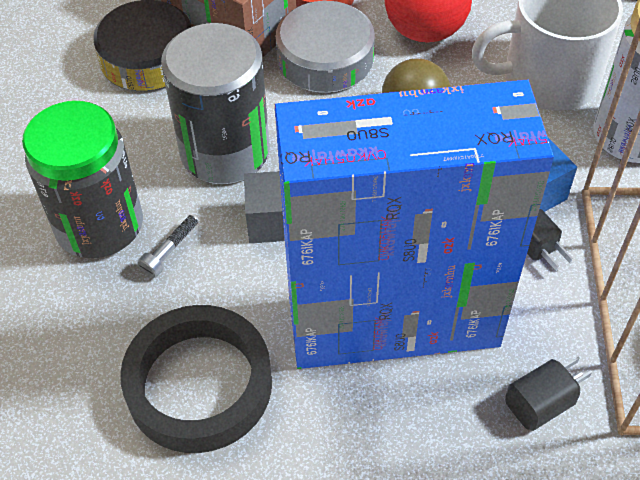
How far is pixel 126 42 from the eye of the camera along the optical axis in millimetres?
830

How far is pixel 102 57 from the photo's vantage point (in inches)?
32.49

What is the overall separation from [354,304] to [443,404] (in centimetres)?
10.6

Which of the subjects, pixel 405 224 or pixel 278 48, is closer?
pixel 405 224

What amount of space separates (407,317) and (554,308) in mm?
132

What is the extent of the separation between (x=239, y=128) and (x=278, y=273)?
0.370 ft

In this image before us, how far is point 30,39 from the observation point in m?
0.884

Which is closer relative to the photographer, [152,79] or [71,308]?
[71,308]

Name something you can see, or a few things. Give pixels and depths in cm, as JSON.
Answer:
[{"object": "box", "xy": [408, 218], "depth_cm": 55.4}, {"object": "jar", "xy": [83, 178], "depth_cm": 66.9}]

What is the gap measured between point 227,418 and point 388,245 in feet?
0.544

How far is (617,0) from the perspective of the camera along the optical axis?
2.574ft

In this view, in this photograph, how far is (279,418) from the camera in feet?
2.182

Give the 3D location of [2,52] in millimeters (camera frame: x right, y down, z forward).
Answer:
(-285, -168, 875)

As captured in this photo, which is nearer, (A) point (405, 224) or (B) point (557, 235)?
(A) point (405, 224)

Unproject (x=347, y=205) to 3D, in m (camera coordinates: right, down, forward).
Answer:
(0.015, -0.019, 0.537)

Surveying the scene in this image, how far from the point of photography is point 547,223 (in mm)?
725

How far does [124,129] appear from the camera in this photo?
0.819 meters

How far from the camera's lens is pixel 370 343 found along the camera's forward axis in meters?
0.667
